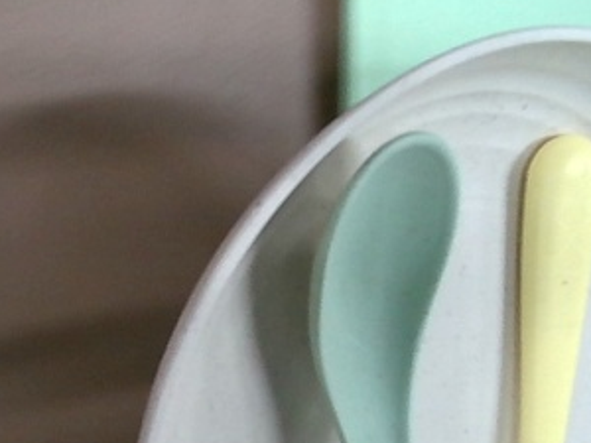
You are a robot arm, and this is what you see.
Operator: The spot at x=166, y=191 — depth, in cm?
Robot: 25.4 cm
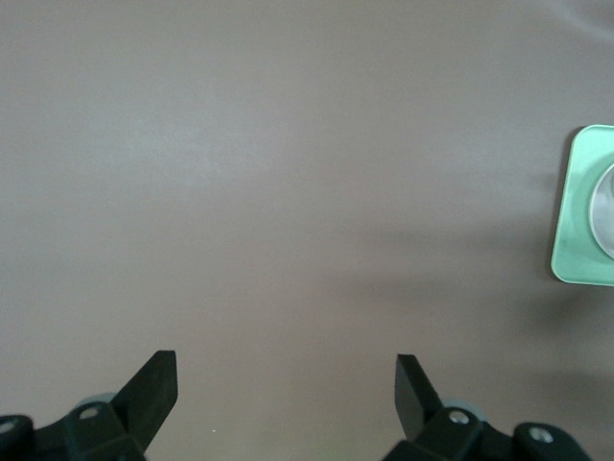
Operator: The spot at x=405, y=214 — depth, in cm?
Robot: 63.0 cm
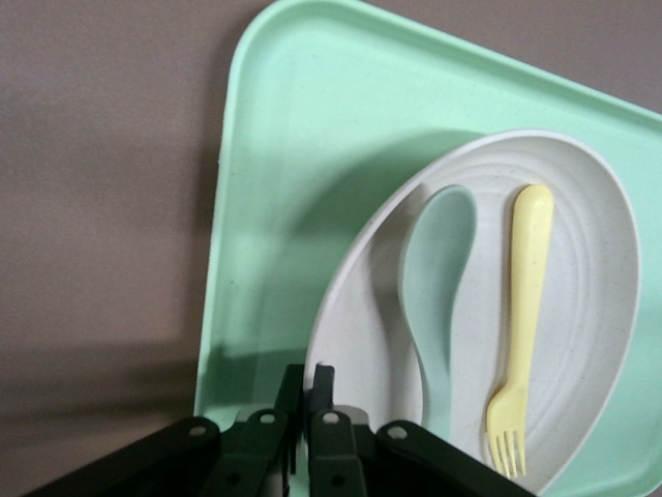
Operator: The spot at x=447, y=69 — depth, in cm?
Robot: 16.7 cm
